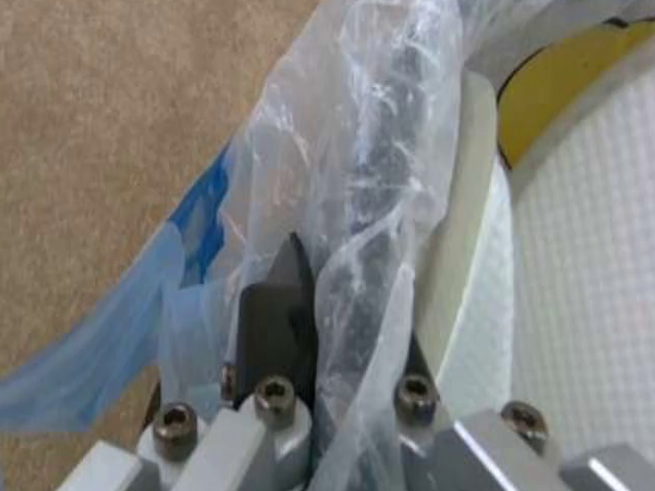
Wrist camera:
Q1. Which is the closer of the two, the spot at (91, 26) or the spot at (243, 457)?
A1. The spot at (243, 457).

Q2. How far away from the viewer does the spot at (88, 272) sit? A rough figure will do.
A2. 342 mm.

Q3. Find the distance between the spot at (106, 93) and the camera. A rough figure will do.
A3. 411 mm.

Q4. What's the depth to the spot at (115, 136)? A rough figure will do.
A4. 397 mm.

Q5. What is the distance between the camera and the spot at (2, 298)? A rough figure will do.
A5. 312 mm.

